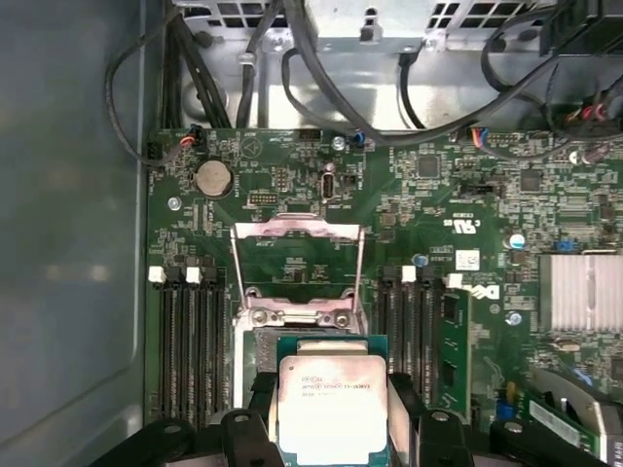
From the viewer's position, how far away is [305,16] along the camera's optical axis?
14.8cm

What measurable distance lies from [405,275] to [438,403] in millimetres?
75

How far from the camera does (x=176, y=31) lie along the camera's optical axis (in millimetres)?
227

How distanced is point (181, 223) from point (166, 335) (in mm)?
65

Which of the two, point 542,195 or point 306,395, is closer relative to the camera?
point 306,395

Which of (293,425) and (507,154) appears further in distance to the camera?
(507,154)

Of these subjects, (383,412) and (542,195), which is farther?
(542,195)

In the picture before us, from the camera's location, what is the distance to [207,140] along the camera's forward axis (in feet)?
0.735

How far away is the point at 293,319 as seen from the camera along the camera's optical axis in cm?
21.5

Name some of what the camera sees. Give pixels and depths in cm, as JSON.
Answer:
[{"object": "silver heatsink", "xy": [585, 292], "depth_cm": 20.7}, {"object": "cpu cover", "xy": [298, 228], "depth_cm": 21.9}]

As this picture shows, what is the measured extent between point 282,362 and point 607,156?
215mm

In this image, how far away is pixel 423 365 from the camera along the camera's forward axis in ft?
0.705

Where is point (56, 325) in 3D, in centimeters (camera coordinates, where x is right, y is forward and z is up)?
(-10.0, 15.2, -3.5)

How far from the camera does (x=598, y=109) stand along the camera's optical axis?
0.691 ft

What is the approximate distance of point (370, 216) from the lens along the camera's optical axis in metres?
0.221

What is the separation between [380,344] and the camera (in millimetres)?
160

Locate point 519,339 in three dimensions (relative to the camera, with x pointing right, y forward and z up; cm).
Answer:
(11.9, 21.7, -5.7)

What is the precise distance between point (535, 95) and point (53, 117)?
24.3 centimetres
